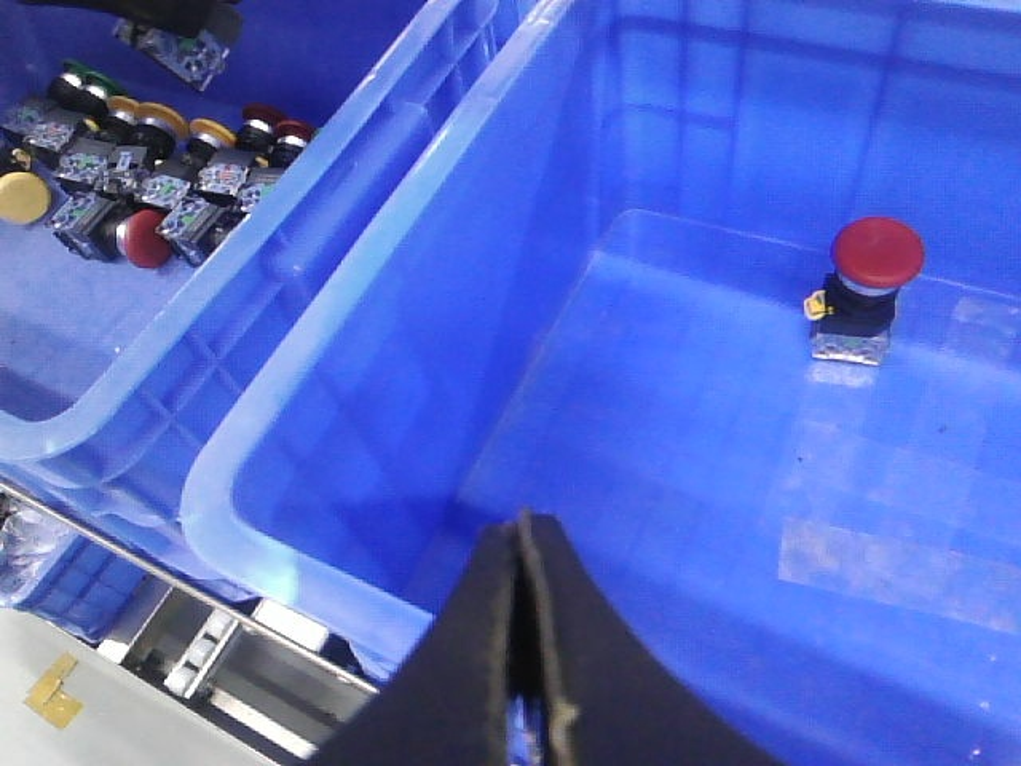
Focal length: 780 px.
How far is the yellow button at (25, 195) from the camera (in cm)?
53.5
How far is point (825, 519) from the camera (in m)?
0.356
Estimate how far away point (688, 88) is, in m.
0.386
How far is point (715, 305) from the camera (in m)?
0.426
